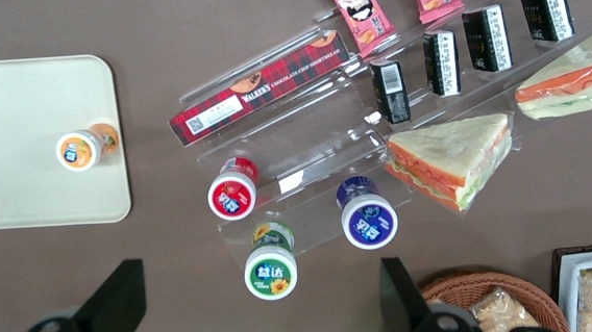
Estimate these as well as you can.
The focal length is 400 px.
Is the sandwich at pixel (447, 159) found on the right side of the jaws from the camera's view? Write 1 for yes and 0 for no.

1

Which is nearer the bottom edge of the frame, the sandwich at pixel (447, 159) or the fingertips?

the fingertips

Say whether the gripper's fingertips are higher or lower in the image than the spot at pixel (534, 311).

higher

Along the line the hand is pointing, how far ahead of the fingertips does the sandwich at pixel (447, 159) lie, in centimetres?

23.5

